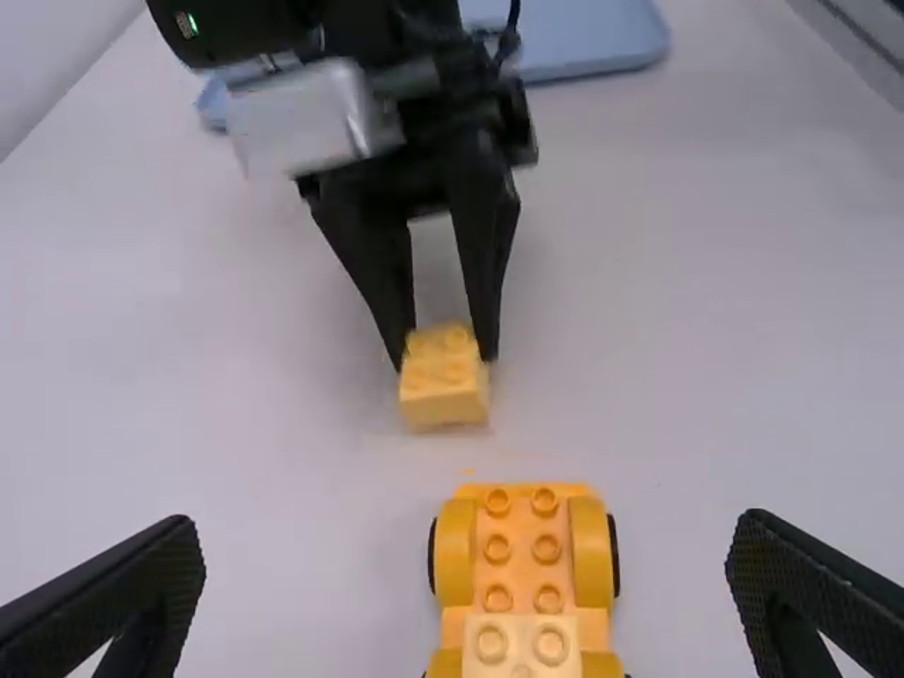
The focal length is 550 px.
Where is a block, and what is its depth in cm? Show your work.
Pixel: (444, 382)
Opposite edges: (443, 324), (443, 425)
Apparent size = 425 - 324 = 101 px
Actual size ≈ 4.1 cm
Distance = focal length * actual size / apparent size = 550 * 4.1 / 101 = 22.3 cm
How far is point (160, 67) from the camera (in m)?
0.55
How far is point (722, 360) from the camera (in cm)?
23.9
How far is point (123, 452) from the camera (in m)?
0.25
